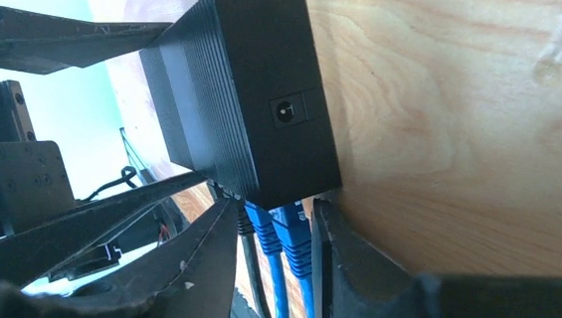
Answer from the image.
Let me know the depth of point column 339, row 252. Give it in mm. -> 93
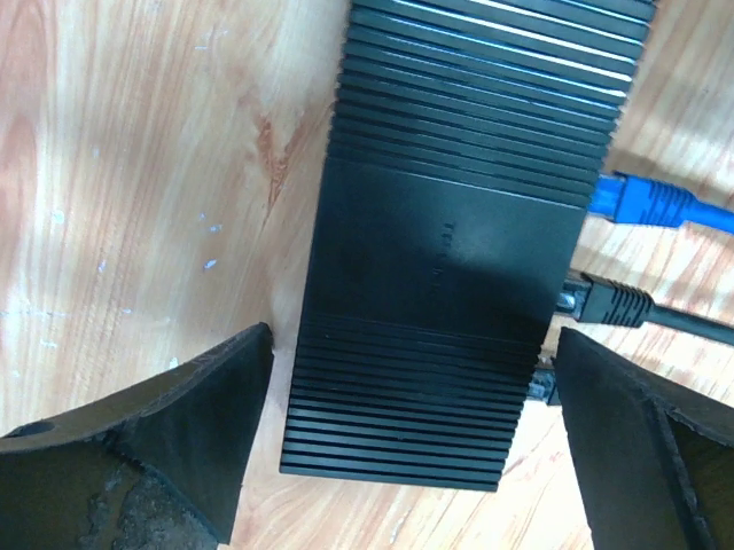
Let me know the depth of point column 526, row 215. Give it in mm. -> 118
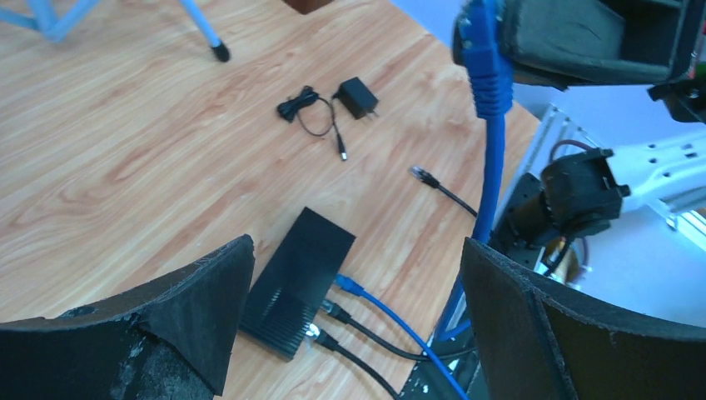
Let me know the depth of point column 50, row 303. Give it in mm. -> 296
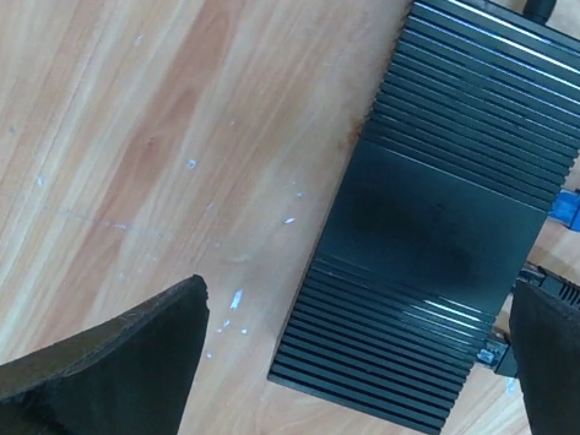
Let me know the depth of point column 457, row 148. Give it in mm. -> 157
